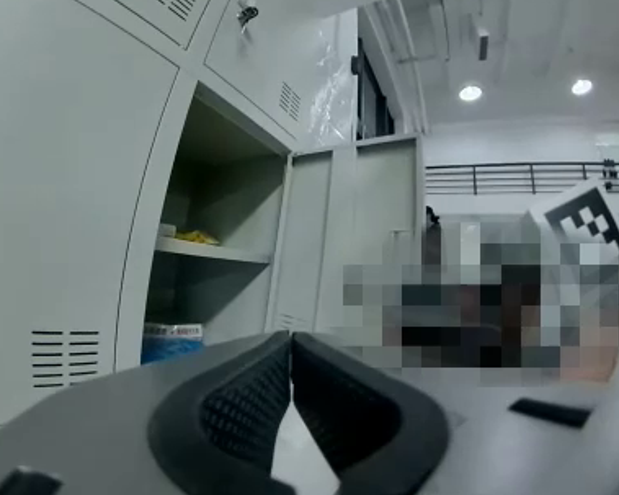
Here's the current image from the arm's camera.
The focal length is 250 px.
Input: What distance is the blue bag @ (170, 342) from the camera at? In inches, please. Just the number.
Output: 17
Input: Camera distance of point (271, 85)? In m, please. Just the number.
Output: 0.39
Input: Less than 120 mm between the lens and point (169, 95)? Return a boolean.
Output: False
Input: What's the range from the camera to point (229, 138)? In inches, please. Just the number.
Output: 17
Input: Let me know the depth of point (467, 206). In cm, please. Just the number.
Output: 548
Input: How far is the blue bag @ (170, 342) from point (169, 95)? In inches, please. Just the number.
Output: 17
